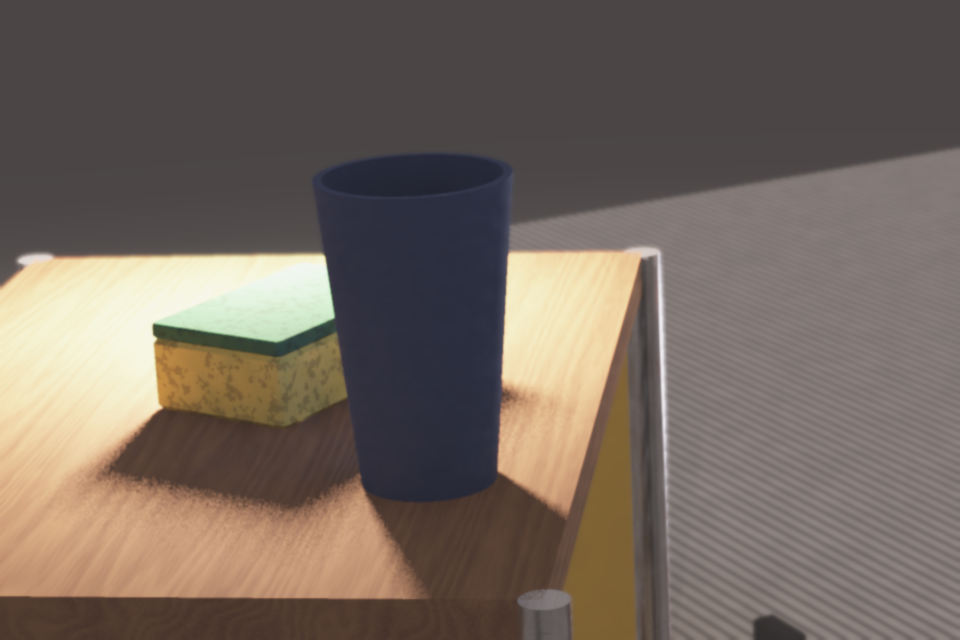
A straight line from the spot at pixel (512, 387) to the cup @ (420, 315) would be 6 inches long.
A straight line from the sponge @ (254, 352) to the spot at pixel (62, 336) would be 6 inches long.
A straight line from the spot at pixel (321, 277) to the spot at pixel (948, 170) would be 231 inches long.
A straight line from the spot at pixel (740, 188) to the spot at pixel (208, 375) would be 226 inches long.
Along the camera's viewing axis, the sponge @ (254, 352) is 37 inches out.
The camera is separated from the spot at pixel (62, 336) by 42 inches.
